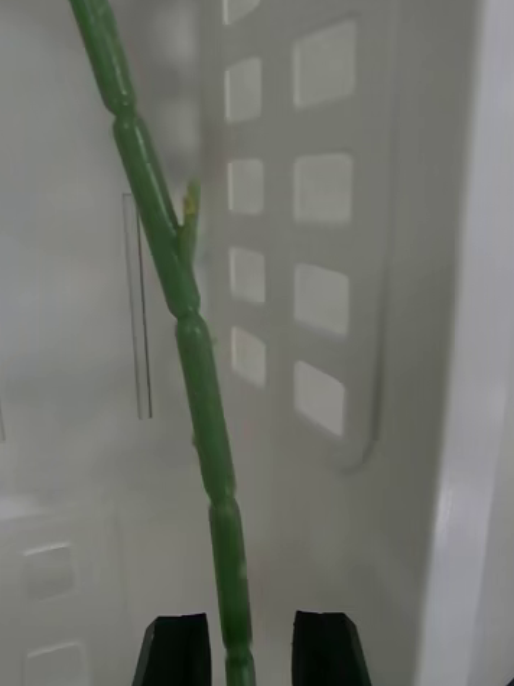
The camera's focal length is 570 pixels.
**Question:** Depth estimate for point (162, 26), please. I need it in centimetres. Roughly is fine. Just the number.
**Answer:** 16

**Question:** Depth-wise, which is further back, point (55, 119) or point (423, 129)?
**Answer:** point (55, 119)

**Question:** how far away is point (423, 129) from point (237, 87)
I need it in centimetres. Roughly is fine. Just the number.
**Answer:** 7

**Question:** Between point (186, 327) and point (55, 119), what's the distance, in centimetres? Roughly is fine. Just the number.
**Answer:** 7

